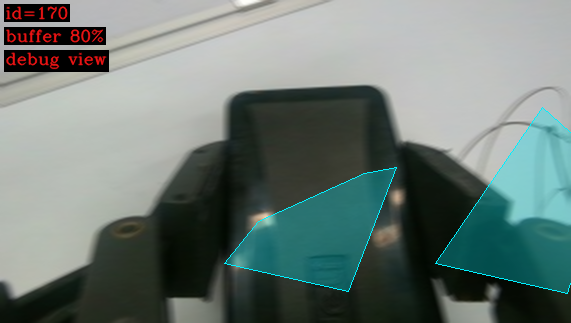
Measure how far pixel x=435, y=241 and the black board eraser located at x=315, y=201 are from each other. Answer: 2.8 centimeters
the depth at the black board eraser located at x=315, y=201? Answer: 8.2 centimeters
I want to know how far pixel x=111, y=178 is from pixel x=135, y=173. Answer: 0.9 centimeters
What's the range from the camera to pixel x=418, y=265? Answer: 7.5 centimeters
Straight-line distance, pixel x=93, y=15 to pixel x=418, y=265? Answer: 19.4 centimeters
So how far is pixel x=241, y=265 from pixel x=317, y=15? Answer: 13.2 centimeters
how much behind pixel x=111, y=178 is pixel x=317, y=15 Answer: 3.9 centimeters
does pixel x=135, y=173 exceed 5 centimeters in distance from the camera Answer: yes
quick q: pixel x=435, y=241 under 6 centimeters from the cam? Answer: no
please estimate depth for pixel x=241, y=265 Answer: 7.4 centimeters
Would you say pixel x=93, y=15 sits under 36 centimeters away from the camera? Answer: yes
